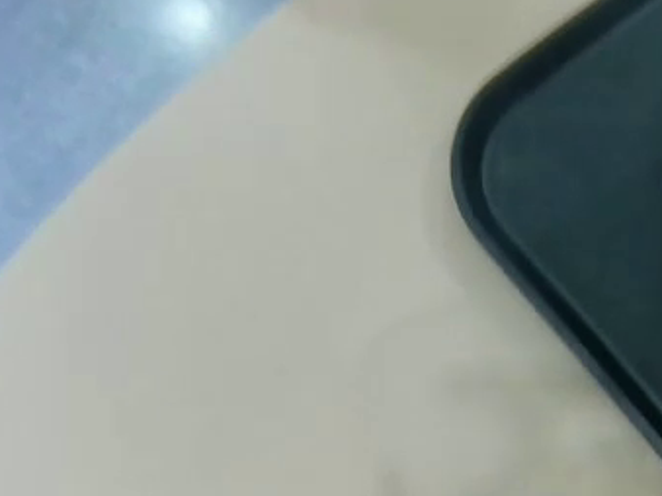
> the spot at pixel (612, 186) vs the spot at pixel (96, 422), which is further away
Tell me briefly.
The spot at pixel (96, 422) is the farther one.
> What is the distance between the camera and the spot at pixel (629, 153)? Tell me briefly.
12.9 inches.
> Which is closer to where the photo was taken from, the spot at pixel (81, 477) or the spot at pixel (631, 233)? Tell me briefly.
It's the spot at pixel (631, 233).
> Give me the range from the camera to the spot at pixel (284, 473). Tell me briefly.
Depth: 13.8 inches.
> what's the real distance the spot at pixel (471, 428) to the spot at pixel (612, 186)
Tell me briefly.
I get 5.5 inches.
